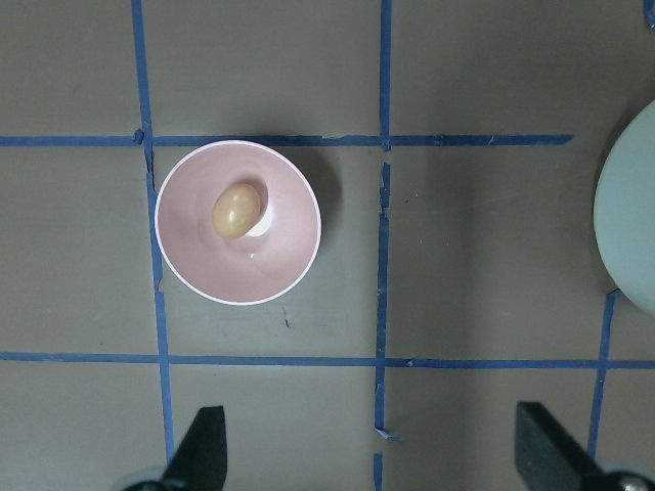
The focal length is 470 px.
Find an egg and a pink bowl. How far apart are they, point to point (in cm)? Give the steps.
Egg: pixel (237, 209), depth ≈ 45.6 cm
Pink bowl: pixel (249, 270), depth ≈ 47.7 cm
Gap across the image ≈ 6.1 cm
Depth gap = 47.7 - 45.6 = 2.1 cm
Distance = sqrt(gap across the image^2 + depth gap^2) = sqrt(6.1^2 + 2.1^2) = 6.5 cm
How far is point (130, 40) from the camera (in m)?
0.462
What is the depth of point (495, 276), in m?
0.497
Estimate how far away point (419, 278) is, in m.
0.500
